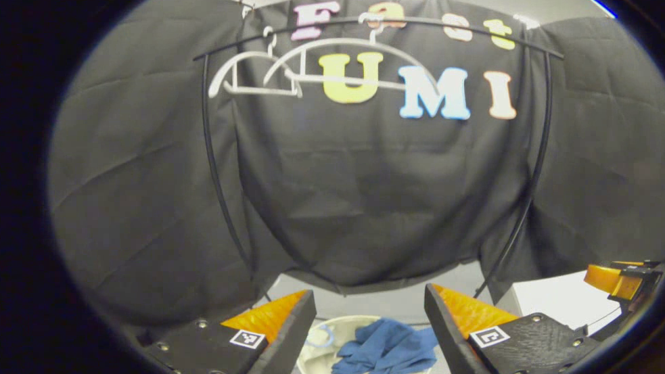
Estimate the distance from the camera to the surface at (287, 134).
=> Looks like 1.003 m.
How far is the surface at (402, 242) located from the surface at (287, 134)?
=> About 0.829 m apart.
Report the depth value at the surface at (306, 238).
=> I'd estimate 1.136 m.
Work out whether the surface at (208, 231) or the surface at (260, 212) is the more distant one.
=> Farther: the surface at (260, 212)
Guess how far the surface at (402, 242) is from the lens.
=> The depth is 1.021 m.
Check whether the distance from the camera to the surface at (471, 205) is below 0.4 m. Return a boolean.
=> false
